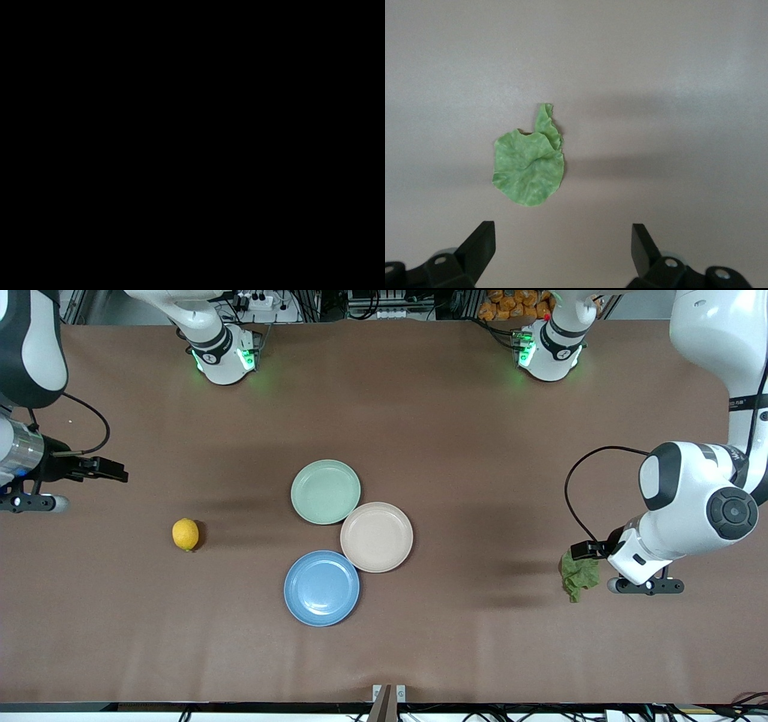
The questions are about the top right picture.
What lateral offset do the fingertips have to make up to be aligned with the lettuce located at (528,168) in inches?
2.4 inches left
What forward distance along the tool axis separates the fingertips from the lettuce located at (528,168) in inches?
6.9 inches
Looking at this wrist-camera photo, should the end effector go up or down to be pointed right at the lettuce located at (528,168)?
up
